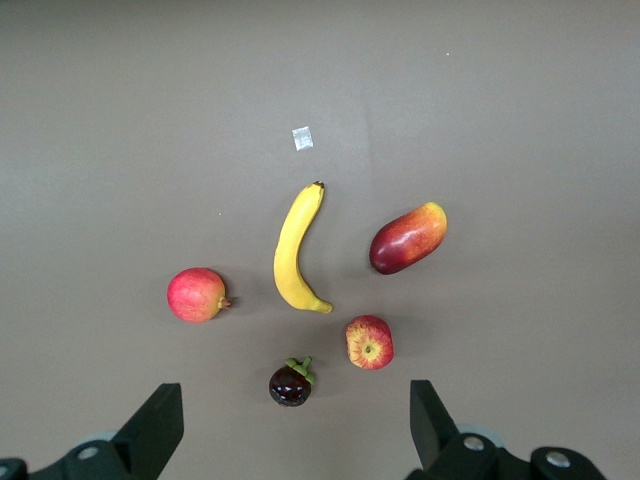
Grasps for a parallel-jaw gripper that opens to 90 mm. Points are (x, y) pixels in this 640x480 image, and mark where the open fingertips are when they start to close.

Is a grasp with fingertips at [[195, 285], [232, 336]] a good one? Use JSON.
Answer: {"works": false, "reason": "finger_hits_object"}

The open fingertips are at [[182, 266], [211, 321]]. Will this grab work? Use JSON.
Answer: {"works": true}

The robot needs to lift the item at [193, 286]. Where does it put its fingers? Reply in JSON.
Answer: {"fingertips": [[178, 268], [218, 318]]}

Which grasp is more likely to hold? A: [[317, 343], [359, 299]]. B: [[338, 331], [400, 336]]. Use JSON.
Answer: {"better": "B", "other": "misses"}

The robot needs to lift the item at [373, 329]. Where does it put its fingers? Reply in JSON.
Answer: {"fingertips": [[340, 345], [397, 334]]}

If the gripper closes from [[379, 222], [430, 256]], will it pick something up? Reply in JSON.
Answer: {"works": true}

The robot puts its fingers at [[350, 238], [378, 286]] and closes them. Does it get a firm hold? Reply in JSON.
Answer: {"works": false, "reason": "slips"}

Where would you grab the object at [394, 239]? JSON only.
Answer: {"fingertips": [[391, 212], [421, 264]]}

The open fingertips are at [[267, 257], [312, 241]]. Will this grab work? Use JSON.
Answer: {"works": true}

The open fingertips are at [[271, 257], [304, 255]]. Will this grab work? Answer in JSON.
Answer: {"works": true}

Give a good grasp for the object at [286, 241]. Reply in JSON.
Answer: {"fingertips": [[269, 252], [308, 249]]}

